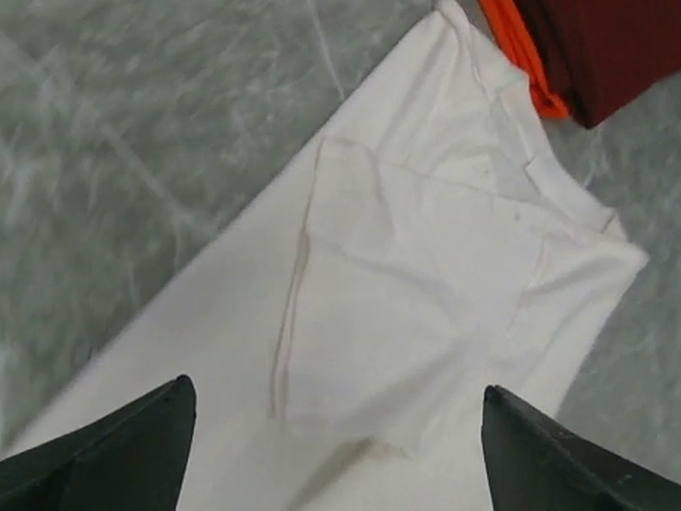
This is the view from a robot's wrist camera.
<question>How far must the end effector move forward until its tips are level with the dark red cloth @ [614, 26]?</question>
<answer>15.1 inches.</answer>
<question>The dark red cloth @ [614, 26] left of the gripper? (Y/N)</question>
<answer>N.</answer>
